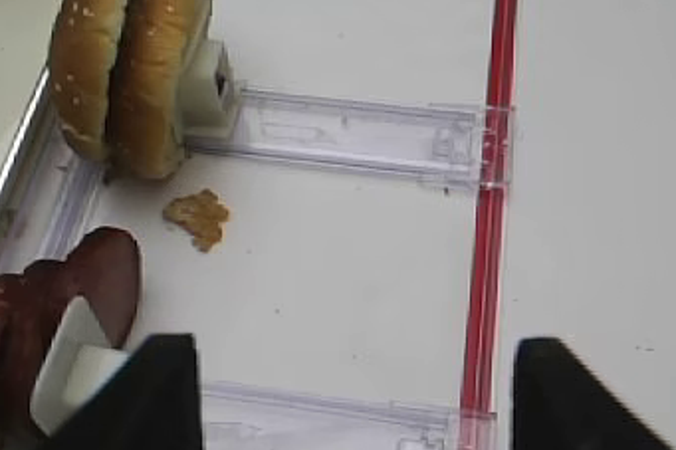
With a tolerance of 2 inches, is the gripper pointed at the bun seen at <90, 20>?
no
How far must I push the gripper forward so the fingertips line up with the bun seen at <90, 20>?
8.4 inches
